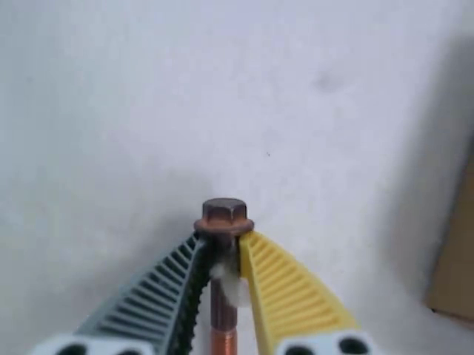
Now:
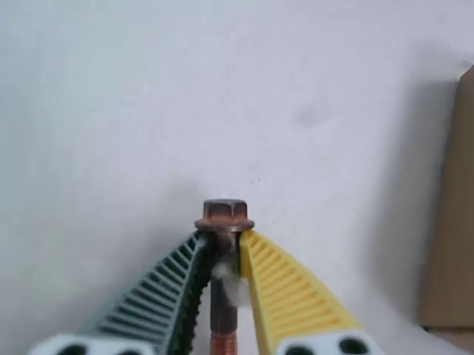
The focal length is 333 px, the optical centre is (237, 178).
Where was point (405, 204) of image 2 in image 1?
[428, 180]
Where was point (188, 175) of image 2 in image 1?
[197, 146]
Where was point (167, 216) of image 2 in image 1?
[176, 190]
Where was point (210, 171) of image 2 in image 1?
[221, 142]
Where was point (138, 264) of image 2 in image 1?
[147, 239]
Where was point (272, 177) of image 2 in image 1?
[287, 148]
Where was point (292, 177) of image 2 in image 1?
[309, 149]
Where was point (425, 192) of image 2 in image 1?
[452, 167]
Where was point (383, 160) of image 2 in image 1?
[410, 129]
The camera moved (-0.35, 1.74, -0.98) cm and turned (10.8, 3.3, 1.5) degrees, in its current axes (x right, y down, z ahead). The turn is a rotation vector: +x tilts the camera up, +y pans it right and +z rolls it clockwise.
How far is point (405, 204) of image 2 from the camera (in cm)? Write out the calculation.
Same point in image 1: (428, 180)
Lens distortion: small
Without the rotation = (428, 180) rotated by (-10.8, -3.3, -1.5) degrees = (407, 238)
Parallax in y = 238 − 204 = 34 px
Pixels from centre = 238 − 178 = 60 px
Depth = (focal length × move down − pixels from centre × move ahead) ÷ parallax = (333 × 1.74 − 60 × (-0.98)) ÷ 34 = (579.42 − (-58.8)) ÷ 34 = 638.22 ÷ 34 = 18.8 cm
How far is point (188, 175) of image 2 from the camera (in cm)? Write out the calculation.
Same point in image 1: (197, 146)
Lens distortion: small
Without the rotation = (197, 146) rotated by (-10.8, -3.3, -1.5) degrees = (177, 210)
Parallax in y = 210 − 175 = 35 px
Pixels from centre = 210 − 178 = 32 px
Depth = (focal length × move down − pixels from centre × move ahead) ÷ parallax = (333 × 1.74 − 32 × (-0.98)) ÷ 35 = (579.42 − (-31.36)) ÷ 35 = 610.78 ÷ 35 = 17.5 cm
